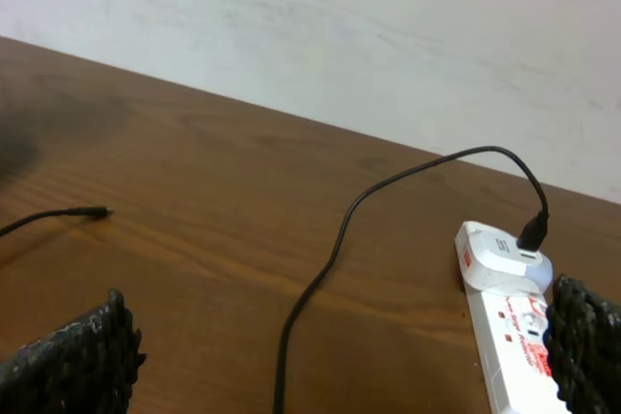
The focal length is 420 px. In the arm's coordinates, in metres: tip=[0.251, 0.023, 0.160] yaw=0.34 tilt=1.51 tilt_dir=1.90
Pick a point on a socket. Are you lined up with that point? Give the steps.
Socket: pixel (518, 350)
Where the gripper would land, going straight down: below the image
Offset right in the image: about 0.161 m
Offset up in the image: about 0.131 m
Image right, in the arm's axes = (cos(yaw), sin(yaw)) = (cos(0.34), sin(0.34)) = (0.943, 0.333)
Image up, in the arm's axes = (-sin(yaw), cos(yaw)) = (-0.333, 0.943)
Move = offset right * image right + offset up * image up = 0.161 * (0.943, 0.333) + 0.131 * (-0.333, 0.943) = (0.108, 0.177) m
Goal = tip + move = (0.251, 0.023) + (0.108, 0.177) = (0.359, 0.200) m
Distance to move = sqrt(0.108^2 + 0.177^2) = 0.207 m
Lined up (within 0.02 m)? 0.207 >= 0.02, so no
